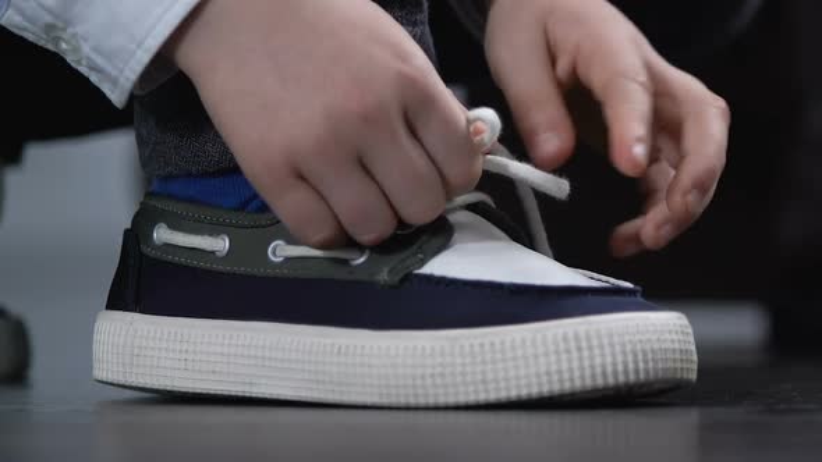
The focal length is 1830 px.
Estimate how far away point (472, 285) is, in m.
0.718
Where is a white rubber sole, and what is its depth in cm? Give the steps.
Location: (399, 361)
Edge pixels: (94, 356), (695, 361)
Size in pixels = sqrt((695 - 94)^2 + (361 - 356)^2) = 601 px
Real size ≈ 23.5 cm
Distance = focal length * real size / size in pixels = 1830 * 23.5 / 601 = 71.6 cm
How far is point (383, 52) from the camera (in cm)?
68.9
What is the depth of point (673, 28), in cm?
101.1
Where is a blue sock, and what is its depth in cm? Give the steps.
Location: (212, 191)
Edge pixels: (152, 182), (268, 206)
Size in pixels = sqrt((268 - 152)^2 + (206 - 182)^2) = 118 px
Real size ≈ 5.0 cm
Distance = focal length * real size / size in pixels = 1830 * 5.0 / 118 = 77.5 cm
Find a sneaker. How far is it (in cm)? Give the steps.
Location: (378, 313)
Edge pixels: (110, 301), (687, 326)
Size in pixels = sqrt((687 - 110)^2 + (326 - 301)^2) = 578 px
Real size ≈ 23.0 cm
Distance = focal length * real size / size in pixels = 1830 * 23.0 / 578 = 72.8 cm
